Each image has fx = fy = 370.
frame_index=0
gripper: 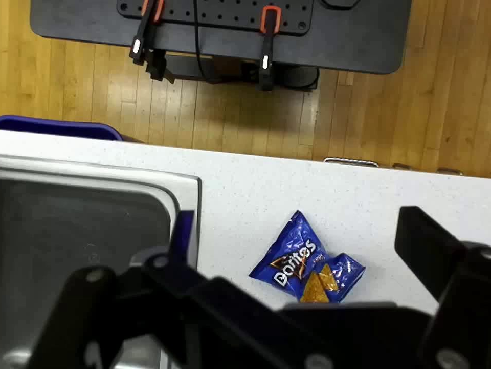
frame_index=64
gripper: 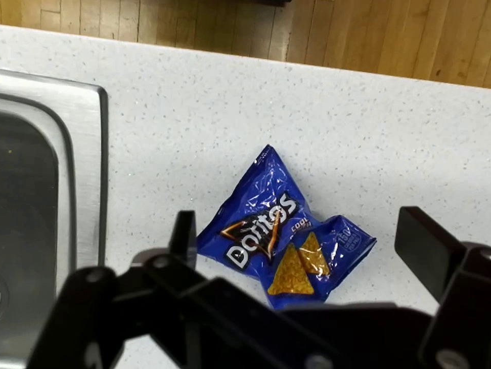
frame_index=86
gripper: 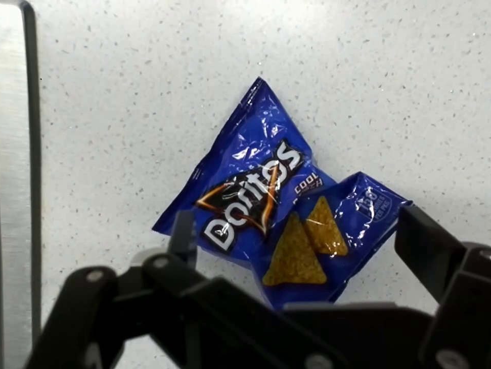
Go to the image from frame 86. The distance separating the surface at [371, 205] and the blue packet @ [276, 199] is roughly 61 mm.
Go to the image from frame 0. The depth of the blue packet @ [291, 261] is 567 mm.
